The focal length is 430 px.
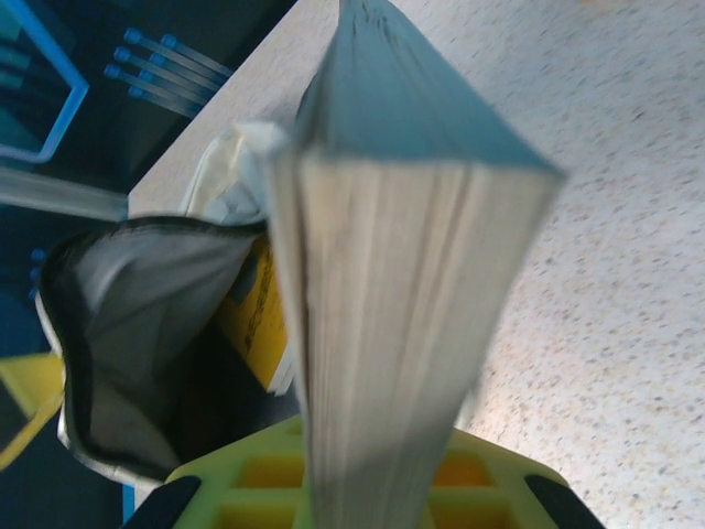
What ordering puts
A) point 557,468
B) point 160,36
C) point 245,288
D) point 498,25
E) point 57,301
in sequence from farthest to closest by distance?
point 160,36
point 245,288
point 498,25
point 557,468
point 57,301

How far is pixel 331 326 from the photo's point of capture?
48 mm

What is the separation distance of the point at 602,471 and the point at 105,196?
3.052 feet

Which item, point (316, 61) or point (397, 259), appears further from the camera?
point (316, 61)

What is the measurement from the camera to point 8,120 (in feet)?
2.131

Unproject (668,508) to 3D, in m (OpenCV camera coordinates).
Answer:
(0.169, 0.129, 0.231)

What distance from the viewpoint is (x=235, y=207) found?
1.484 feet

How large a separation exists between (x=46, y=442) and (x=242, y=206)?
572 mm

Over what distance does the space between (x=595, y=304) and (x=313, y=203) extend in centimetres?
27.2

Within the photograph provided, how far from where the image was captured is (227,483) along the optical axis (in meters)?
0.062

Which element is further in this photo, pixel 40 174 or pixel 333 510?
pixel 40 174

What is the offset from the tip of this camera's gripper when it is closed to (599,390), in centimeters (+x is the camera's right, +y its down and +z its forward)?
(14.7, 3.9, 16.6)

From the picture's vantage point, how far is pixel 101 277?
9.52 inches

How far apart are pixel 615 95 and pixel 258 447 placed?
0.304 meters

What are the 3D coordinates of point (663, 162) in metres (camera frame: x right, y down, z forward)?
(0.181, -0.062, 0.249)

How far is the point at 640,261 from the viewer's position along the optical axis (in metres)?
0.252

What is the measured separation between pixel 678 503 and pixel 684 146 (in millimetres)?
197

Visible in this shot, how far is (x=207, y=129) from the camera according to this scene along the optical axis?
0.649m

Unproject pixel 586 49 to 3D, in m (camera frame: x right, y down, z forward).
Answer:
(0.156, -0.147, 0.286)

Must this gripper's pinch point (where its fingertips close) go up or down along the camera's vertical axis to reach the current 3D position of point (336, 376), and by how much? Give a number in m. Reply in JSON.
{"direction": "up", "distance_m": 0.022}

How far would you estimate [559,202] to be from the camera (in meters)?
0.287

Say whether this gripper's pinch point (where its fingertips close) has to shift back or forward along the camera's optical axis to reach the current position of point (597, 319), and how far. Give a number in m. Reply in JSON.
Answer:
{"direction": "forward", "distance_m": 0.171}

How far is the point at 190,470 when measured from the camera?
0.066 meters

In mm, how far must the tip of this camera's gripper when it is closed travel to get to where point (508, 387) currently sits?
234

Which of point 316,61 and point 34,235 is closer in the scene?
point 316,61

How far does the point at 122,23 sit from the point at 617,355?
2.099 ft

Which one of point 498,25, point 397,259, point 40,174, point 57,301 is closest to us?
point 397,259
